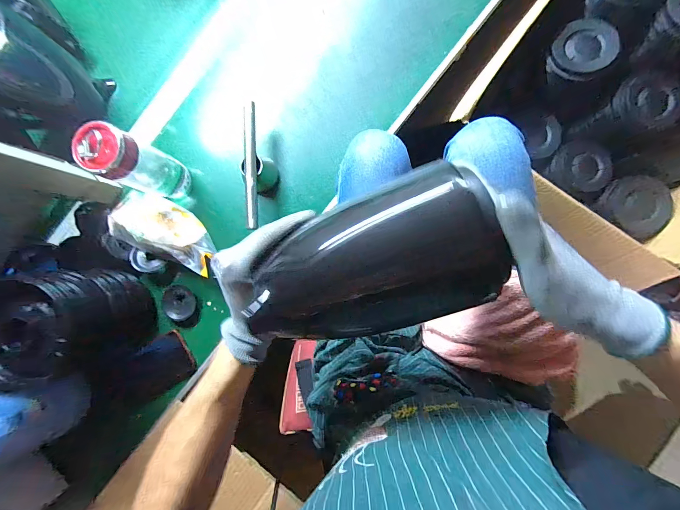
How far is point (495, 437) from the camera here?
266mm

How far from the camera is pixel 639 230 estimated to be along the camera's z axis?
66.1 centimetres

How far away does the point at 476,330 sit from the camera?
42.3cm

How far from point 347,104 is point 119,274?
491 mm

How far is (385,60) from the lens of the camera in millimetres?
555

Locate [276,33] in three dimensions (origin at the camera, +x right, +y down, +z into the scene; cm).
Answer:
(-16.0, -55.9, 80.6)

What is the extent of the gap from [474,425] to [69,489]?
725 millimetres

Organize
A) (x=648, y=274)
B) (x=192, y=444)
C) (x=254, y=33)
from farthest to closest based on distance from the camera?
(x=254, y=33), (x=648, y=274), (x=192, y=444)

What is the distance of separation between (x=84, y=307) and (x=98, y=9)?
54.1 centimetres

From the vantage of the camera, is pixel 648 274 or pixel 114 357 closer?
pixel 648 274

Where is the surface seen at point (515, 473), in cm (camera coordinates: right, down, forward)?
(12.5, 15.6, 22.8)

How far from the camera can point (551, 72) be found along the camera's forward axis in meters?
0.614

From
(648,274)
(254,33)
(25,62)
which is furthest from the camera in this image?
(254,33)

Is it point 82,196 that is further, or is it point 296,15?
point 296,15

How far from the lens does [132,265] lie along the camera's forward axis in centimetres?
54.9

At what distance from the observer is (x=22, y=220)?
0.528 m

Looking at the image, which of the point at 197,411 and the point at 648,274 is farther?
the point at 648,274

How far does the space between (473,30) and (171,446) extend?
70.8 centimetres

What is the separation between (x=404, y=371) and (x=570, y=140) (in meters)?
0.592

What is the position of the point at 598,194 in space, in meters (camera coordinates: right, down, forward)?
(0.536, -0.125, 0.663)

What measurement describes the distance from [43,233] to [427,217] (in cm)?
66.7

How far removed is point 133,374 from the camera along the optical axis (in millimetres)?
693

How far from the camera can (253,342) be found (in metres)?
0.312
